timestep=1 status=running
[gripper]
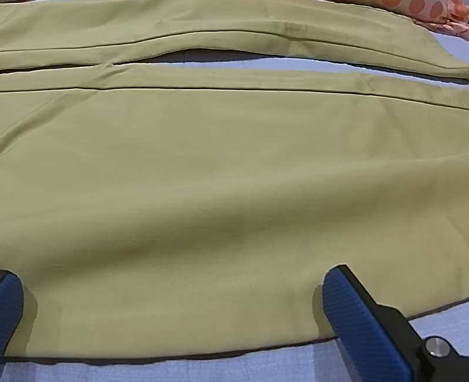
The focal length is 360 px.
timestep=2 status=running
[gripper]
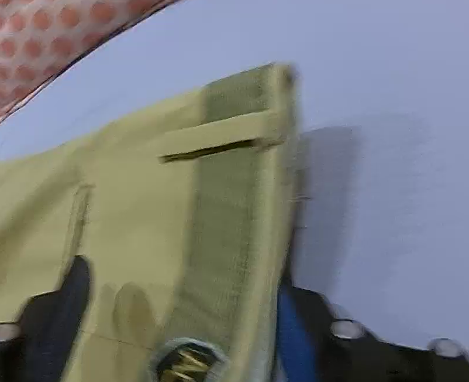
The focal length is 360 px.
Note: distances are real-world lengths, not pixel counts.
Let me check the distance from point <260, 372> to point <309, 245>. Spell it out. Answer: forty-nine millimetres
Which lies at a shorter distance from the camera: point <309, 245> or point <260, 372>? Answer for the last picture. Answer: point <260, 372>
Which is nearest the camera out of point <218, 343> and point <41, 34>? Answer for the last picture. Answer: point <218, 343>
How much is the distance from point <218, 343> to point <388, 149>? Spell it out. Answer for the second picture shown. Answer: ninety-two millimetres
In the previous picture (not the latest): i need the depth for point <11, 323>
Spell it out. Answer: eighty-six millimetres
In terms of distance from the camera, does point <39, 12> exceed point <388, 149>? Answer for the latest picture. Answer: yes
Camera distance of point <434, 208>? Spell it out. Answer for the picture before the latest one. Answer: one hundred fifty-two millimetres
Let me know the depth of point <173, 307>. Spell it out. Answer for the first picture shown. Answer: one hundred seven millimetres
